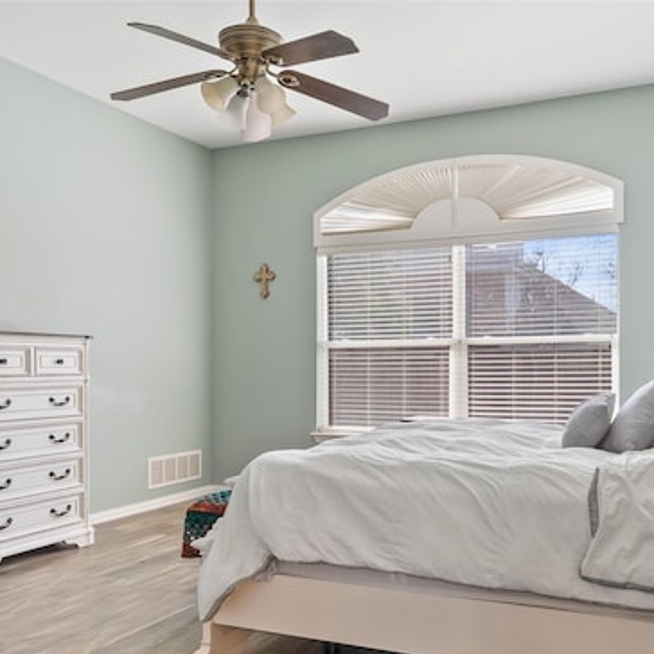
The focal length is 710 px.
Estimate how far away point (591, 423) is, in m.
2.736
